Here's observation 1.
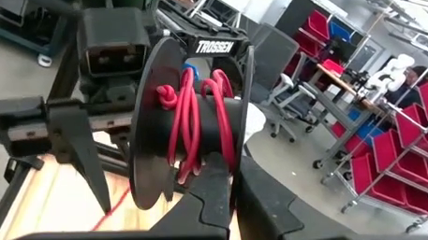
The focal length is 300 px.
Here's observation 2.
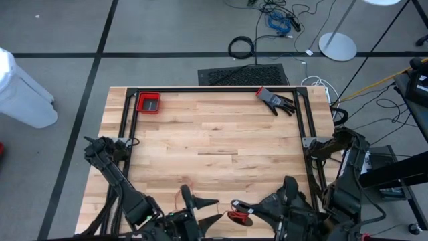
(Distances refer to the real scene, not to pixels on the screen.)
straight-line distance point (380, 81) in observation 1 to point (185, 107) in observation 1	12 ft
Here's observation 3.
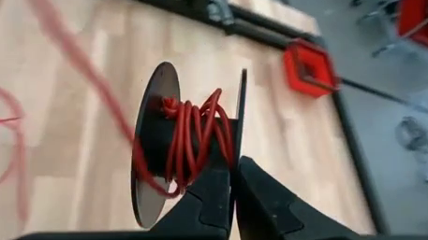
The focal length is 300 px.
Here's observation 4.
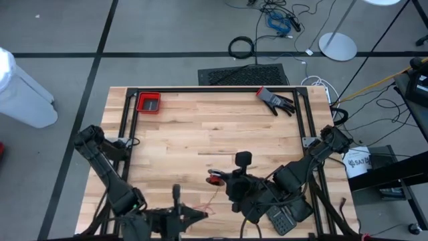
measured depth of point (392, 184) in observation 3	7 ft
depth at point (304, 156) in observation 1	13 ft
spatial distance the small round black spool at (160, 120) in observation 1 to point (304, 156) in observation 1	13 ft
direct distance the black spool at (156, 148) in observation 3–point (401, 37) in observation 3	11 ft
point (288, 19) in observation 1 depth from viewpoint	16 ft
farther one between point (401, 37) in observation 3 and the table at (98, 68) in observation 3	point (401, 37) in observation 3
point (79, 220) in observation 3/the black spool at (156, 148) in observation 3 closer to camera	the black spool at (156, 148) in observation 3
